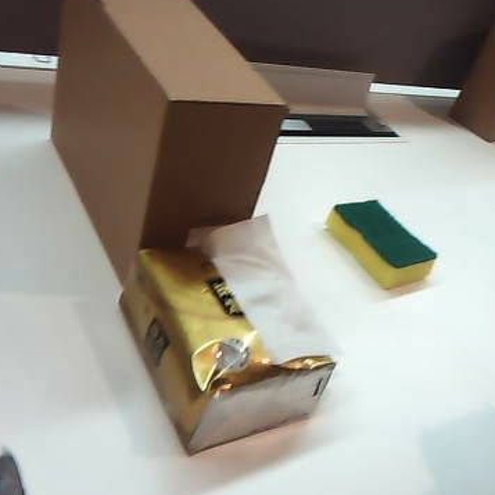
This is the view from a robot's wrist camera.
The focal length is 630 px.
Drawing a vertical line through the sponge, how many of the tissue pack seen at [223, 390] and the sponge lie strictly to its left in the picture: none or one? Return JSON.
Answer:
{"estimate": "one"}
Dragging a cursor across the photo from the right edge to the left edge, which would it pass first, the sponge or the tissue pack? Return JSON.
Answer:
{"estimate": "the sponge"}
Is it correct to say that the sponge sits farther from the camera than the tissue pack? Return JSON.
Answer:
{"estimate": "yes"}
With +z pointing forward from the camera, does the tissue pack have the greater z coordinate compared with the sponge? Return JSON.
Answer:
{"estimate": "no"}
